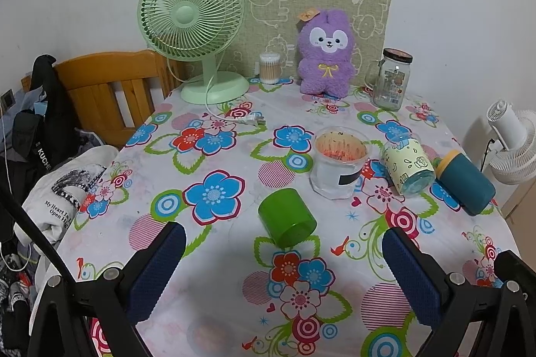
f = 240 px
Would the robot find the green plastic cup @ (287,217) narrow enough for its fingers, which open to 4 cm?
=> Nope.
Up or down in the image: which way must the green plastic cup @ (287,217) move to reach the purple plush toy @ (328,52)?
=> Up.
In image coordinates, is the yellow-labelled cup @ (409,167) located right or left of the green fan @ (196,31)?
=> Right.
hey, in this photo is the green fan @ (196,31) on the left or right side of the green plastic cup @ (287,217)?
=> Left.
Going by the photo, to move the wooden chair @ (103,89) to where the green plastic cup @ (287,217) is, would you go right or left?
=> Right.
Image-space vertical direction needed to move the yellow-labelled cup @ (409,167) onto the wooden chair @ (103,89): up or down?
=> Up.
